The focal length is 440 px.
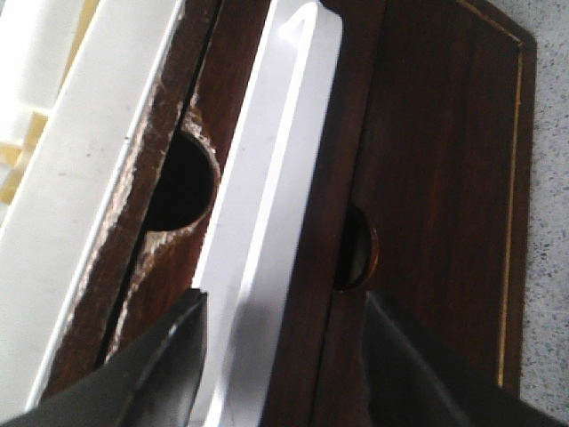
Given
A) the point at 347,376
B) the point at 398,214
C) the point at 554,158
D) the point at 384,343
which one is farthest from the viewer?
the point at 554,158

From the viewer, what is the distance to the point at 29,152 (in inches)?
6.02

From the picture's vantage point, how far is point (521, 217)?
233 millimetres

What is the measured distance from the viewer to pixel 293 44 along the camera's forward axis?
0.177 m

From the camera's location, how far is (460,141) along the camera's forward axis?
0.727 feet

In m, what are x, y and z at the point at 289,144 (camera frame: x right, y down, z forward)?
(0.002, -0.018, 0.151)

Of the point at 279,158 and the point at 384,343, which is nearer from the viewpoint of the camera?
the point at 384,343

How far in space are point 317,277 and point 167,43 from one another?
0.368ft

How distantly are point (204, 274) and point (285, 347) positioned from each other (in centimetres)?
4.4

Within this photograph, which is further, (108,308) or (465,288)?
(465,288)

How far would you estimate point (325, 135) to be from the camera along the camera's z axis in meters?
0.186

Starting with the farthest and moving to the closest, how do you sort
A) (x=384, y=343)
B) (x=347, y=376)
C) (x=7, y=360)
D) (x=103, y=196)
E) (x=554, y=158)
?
(x=554, y=158)
(x=347, y=376)
(x=103, y=196)
(x=7, y=360)
(x=384, y=343)

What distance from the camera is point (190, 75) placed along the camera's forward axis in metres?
0.176

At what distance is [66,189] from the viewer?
0.495ft

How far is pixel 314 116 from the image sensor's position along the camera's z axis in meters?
0.157

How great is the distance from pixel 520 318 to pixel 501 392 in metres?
0.182

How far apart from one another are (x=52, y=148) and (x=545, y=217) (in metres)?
0.237

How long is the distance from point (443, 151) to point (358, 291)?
0.272 ft

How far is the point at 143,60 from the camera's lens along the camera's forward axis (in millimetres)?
174

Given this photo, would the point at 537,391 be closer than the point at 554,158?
Yes

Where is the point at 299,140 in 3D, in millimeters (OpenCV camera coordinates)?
(5, -19, 153)

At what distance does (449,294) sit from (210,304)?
0.380 feet

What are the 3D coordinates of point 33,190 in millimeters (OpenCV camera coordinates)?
(-83, -2, 146)
